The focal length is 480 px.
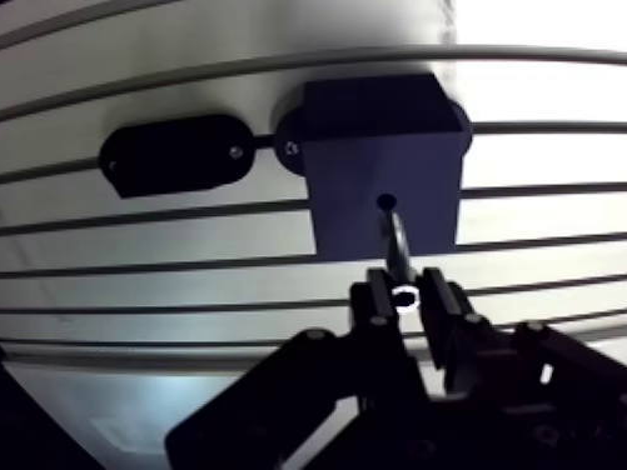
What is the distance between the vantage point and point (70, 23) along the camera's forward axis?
239mm

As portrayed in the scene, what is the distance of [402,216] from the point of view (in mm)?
236

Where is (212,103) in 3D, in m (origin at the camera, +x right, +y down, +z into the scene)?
(-0.060, -0.078, 0.272)

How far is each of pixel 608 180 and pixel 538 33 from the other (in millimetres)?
130

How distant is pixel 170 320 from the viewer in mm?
406

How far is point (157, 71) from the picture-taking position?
10.16 inches

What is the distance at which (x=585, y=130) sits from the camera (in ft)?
0.903

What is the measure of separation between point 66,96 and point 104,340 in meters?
0.253

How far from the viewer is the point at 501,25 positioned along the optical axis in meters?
0.233

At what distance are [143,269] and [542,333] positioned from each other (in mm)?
317

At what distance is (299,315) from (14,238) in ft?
0.828

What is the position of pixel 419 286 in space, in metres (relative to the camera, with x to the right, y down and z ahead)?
(0.038, 0.019, 0.170)

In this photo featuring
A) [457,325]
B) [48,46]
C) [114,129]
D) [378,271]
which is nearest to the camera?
[457,325]

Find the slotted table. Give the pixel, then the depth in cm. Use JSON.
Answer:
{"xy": [605, 163], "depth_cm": 28.7}

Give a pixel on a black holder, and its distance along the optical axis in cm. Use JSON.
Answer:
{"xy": [173, 154], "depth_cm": 27.9}

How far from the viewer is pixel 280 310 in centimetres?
39.1

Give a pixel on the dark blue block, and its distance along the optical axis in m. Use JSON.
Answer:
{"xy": [348, 136], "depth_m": 0.210}

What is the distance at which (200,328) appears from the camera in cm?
41.0

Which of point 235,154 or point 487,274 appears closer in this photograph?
point 235,154

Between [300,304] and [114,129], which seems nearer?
[114,129]
